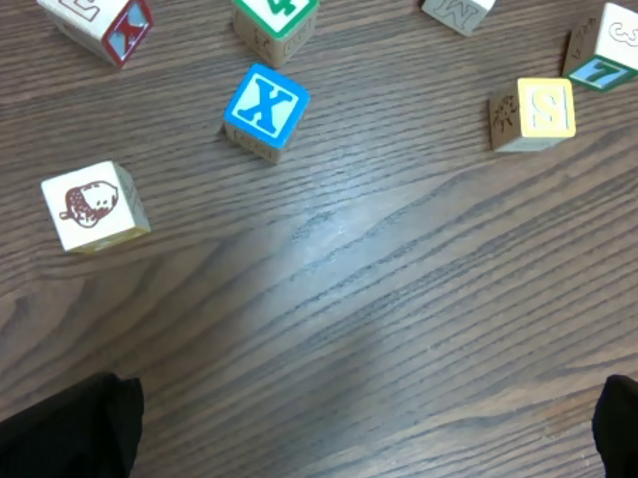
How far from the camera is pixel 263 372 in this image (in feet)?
0.75

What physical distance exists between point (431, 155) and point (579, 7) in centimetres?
13.6

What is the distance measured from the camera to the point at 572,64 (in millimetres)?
251

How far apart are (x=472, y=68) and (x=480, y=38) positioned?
19 millimetres

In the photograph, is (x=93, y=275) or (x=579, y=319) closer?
(x=93, y=275)

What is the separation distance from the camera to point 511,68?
0.26 metres

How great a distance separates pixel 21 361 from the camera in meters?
0.22

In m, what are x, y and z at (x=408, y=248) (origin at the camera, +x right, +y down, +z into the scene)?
(0.048, 0.005, 0.241)

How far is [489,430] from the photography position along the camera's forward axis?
23.9 centimetres

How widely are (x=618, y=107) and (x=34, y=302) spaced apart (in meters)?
0.33

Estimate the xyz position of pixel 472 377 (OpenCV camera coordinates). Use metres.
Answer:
(0.082, 0.074, 0.240)

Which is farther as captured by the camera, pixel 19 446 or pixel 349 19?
pixel 349 19

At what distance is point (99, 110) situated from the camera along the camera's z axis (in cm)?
23.0

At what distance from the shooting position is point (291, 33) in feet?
0.70

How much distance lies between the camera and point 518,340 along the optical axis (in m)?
0.24

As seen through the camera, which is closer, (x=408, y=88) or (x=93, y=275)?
(x=93, y=275)

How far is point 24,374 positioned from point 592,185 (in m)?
0.31

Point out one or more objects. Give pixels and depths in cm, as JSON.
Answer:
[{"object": "pale sheen", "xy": [319, 253], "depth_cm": 23.6}]
